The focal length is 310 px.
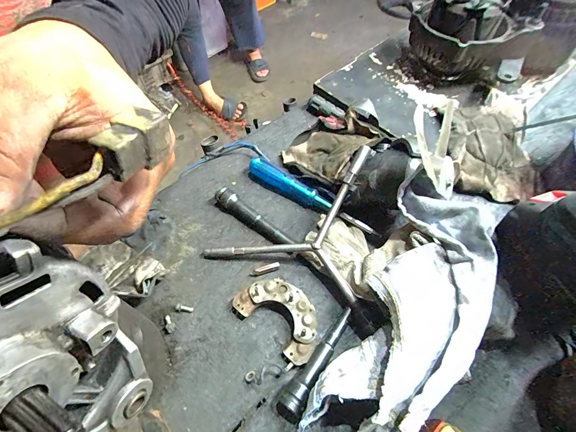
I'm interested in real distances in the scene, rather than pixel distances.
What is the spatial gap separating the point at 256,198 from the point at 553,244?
0.323m

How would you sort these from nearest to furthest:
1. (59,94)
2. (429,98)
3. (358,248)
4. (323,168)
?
1. (59,94)
2. (358,248)
3. (323,168)
4. (429,98)

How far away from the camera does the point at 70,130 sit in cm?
14.2

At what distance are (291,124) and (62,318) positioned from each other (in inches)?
16.78

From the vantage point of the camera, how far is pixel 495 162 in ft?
1.394

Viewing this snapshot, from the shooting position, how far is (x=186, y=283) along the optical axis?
1.187 ft

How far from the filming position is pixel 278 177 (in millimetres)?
428

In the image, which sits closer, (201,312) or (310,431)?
(310,431)

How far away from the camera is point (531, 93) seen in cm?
50.6

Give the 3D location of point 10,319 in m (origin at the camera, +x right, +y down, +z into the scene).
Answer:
(-0.111, 0.042, 0.126)

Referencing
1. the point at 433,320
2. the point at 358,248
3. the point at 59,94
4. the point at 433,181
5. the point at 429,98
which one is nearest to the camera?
the point at 59,94

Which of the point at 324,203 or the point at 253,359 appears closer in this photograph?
the point at 253,359

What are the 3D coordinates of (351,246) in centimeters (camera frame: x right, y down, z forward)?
(7.4, 3.5, 36.6)

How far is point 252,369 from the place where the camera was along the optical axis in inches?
12.19

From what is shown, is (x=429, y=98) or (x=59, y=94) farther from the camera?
(x=429, y=98)

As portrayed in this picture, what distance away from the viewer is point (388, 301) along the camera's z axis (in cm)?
27.6

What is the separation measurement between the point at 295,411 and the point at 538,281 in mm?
264

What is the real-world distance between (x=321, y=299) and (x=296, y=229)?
0.095 m

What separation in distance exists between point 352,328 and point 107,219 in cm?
27.1

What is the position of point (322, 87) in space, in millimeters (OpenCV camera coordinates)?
(56, -210, 515)

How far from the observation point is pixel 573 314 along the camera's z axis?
0.295 metres

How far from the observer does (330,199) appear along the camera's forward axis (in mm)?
400

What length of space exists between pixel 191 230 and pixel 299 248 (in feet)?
0.473
